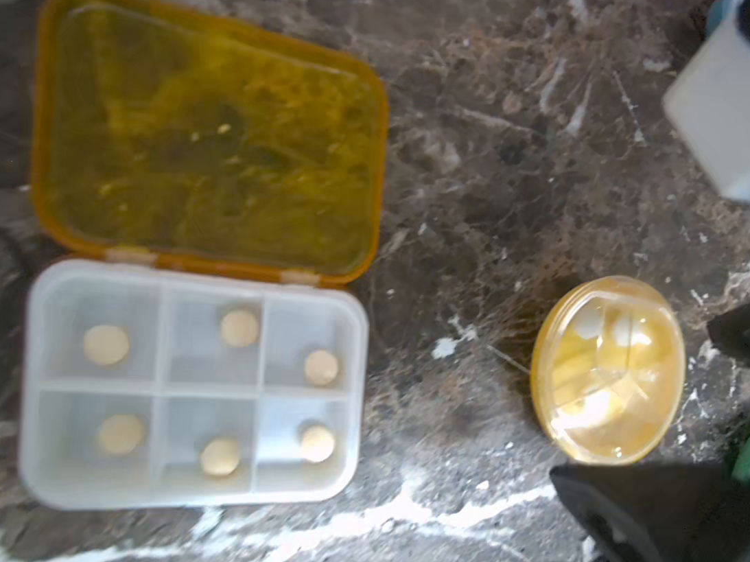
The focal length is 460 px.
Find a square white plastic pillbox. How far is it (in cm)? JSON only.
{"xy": [199, 389], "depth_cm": 15.2}
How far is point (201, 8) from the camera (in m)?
0.15
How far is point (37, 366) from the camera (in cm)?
12.5
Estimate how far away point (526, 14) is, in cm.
18.8
